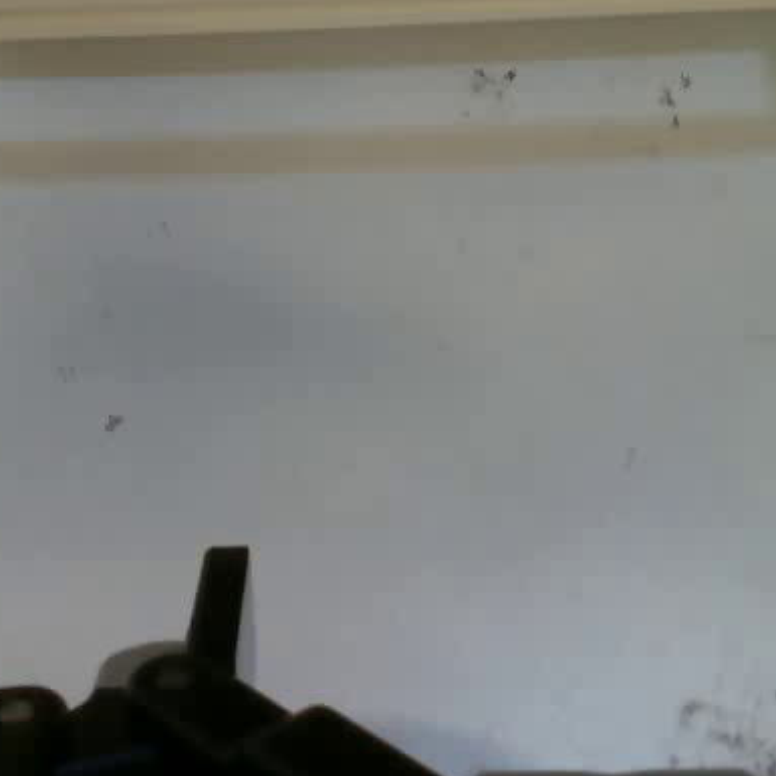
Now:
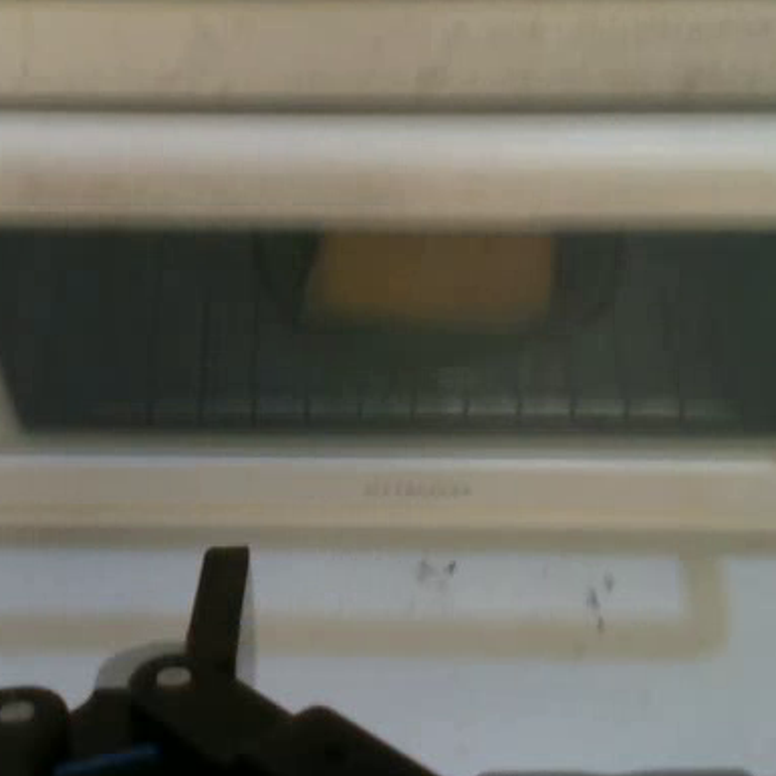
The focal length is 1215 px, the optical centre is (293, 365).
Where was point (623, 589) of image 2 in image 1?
[700, 90]
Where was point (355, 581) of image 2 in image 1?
[405, 93]
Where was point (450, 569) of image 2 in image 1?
[509, 77]
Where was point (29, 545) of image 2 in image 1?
[47, 72]
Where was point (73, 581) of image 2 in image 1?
[98, 106]
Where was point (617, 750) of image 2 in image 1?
[694, 242]
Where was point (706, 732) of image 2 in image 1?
out of view
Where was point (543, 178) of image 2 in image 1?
out of view
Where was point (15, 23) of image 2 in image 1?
out of view
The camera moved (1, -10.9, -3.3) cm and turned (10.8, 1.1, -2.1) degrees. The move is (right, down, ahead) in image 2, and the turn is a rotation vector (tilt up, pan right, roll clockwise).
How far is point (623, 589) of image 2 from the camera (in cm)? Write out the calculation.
Match in image 1: (700, 90)
Lens distortion: small
With the camera's turn undone = (700, 90) rotated by (-10.8, -1.1, 2.1) degrees = (671, 339)
Disparity in y = 339 − 589 = -250 px
Pixels from centre = 339 − 365 = -26 px
Depth = (focal length × move down − pixels from centre × move ahead) / disparity = (1215 × (-10.9) − (-26) × (-3.3)) / (-250) = (-13243.5 − 85.8) / (-250) = -13329.3 / (-250) = 53.3 cm
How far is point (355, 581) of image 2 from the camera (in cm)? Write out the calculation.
Match in image 1: (405, 93)
Lens distortion: small
With the camera's turn undone = (405, 93) rotated by (-10.8, -1.1, 2.1) degrees = (385, 330)
Disparity in y = 330 − 581 = -251 px
Pixels from centre = 330 − 365 = -35 px
Depth = (focal length × move down − pixels from centre × move ahead) / disparity = (1215 × (-10.9) − (-35) × (-3.3)) / (-251) = (-13243.5 − 115.5) / (-251) = -13359 / (-251) = 53.2 cm
